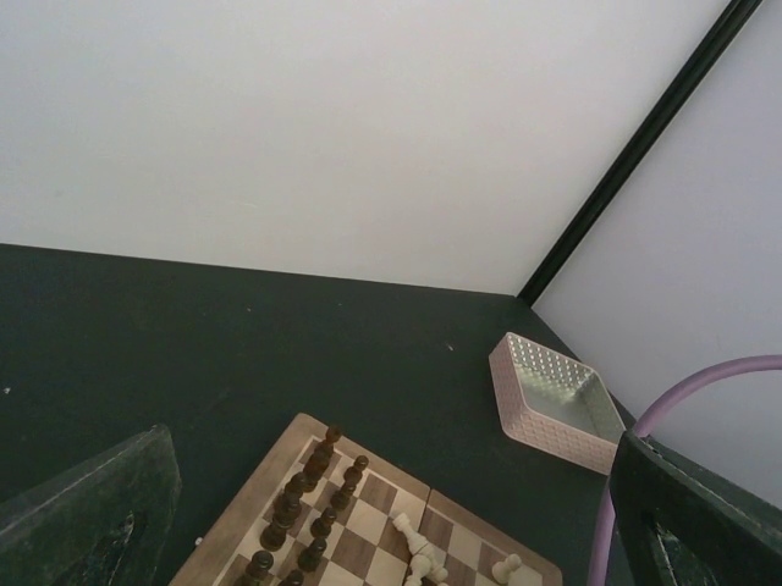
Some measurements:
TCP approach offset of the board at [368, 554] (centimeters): 17.4
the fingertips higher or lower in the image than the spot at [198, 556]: higher
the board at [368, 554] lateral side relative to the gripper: left
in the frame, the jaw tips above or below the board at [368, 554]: above
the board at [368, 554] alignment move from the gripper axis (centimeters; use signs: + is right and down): (-2.2, 26.9)
